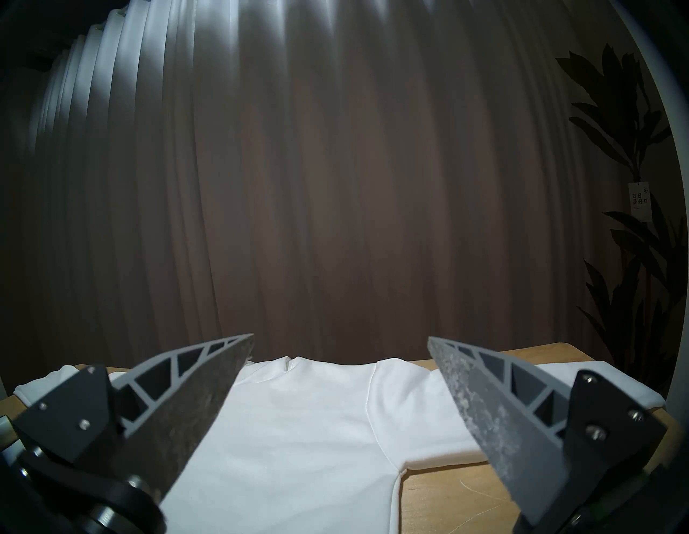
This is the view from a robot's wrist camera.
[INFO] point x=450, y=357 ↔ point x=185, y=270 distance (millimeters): 1260
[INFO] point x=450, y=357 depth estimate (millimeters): 92
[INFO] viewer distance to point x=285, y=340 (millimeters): 1119
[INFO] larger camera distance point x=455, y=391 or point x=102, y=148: point x=102, y=148
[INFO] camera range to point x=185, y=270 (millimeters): 1120
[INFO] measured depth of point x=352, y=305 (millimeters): 1075
